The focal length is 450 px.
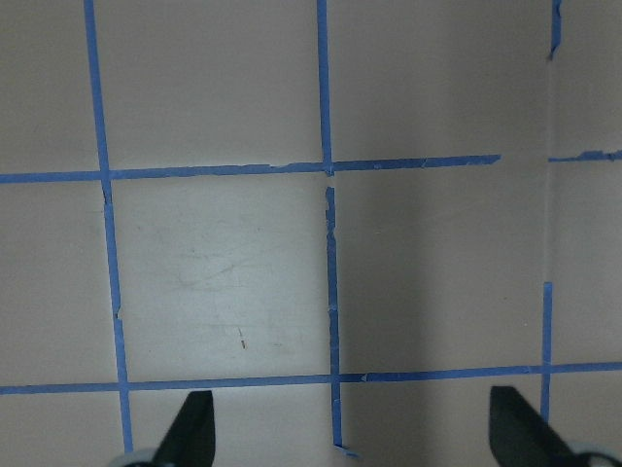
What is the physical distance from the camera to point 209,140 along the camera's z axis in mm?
480

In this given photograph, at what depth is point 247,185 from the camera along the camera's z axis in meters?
0.487

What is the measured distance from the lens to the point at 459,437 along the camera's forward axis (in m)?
0.526

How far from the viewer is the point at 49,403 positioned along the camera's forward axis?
51.5cm

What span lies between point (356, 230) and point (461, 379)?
21.3 cm

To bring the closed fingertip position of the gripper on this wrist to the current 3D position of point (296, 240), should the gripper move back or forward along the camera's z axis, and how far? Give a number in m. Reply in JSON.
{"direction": "forward", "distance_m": 0.334}

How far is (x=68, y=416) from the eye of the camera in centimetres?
51.8

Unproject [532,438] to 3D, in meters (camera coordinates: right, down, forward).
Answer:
(0.056, 0.053, 0.117)

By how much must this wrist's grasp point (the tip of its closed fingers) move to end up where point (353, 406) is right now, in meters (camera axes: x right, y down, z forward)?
(0.032, 0.142, 0.359)

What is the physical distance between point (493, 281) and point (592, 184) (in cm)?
15.0

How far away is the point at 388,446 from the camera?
52.6 cm

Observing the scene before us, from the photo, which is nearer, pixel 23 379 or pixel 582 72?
pixel 582 72

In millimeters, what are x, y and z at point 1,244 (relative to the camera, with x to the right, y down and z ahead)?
(-345, 13, 492)

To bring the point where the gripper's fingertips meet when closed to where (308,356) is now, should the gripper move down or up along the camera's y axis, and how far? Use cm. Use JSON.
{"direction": "down", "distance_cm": 8.2}

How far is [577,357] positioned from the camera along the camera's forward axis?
0.515 metres

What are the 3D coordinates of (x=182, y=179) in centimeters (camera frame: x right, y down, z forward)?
(-14.4, -5.7, 48.5)

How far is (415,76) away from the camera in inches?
18.67

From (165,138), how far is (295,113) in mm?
142

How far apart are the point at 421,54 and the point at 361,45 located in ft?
0.210

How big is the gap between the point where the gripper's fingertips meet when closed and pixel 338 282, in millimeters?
341

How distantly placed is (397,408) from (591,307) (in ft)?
0.815

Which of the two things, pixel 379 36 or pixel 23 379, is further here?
pixel 23 379

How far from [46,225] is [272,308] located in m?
0.264

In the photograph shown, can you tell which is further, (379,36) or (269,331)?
(269,331)

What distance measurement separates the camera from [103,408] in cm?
51.7
